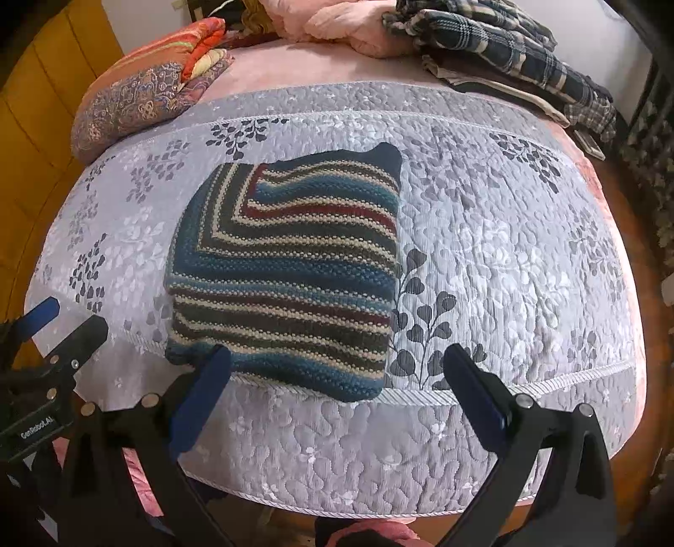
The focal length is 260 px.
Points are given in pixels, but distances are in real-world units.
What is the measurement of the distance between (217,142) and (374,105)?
13.23 inches

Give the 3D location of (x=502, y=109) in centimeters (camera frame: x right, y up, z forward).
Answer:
(42.0, 42.5, 45.1)

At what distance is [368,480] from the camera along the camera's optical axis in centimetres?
21.8

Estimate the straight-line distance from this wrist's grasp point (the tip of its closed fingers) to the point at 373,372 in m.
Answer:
0.100

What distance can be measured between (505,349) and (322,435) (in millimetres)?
239

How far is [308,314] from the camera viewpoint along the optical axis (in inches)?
9.04

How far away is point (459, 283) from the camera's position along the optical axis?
0.298 m

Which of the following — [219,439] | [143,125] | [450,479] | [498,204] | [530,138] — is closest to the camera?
[450,479]

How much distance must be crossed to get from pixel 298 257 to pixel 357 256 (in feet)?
0.187

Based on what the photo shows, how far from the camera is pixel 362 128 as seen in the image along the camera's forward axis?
1.394 ft

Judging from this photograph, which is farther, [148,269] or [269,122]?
[269,122]

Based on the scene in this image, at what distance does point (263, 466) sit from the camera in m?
0.229

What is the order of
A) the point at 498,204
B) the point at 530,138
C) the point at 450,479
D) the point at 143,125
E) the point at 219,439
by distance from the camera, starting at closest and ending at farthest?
1. the point at 450,479
2. the point at 219,439
3. the point at 498,204
4. the point at 530,138
5. the point at 143,125

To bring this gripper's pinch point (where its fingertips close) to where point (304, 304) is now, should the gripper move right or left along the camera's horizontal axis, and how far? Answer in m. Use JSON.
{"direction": "left", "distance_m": 0.031}

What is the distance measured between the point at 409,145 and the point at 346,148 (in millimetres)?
112

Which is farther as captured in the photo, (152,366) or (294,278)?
(152,366)

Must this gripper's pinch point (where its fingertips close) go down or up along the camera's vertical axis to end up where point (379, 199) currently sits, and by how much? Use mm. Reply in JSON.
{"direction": "up", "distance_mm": 116}

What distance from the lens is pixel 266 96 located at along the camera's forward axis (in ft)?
1.665

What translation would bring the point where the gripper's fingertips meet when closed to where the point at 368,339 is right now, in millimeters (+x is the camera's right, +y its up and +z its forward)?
(26, -18, 87)

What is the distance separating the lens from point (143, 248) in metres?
0.357

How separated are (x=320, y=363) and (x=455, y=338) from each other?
161mm

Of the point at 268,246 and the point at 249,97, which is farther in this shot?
the point at 249,97

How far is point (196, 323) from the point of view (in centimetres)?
23.0

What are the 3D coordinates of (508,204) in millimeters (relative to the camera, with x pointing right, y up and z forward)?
(276, 116, 340)

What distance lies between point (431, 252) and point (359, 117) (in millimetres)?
319

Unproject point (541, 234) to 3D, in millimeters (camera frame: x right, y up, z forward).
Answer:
(329, 67, 318)

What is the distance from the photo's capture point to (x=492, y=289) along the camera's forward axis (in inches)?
11.49
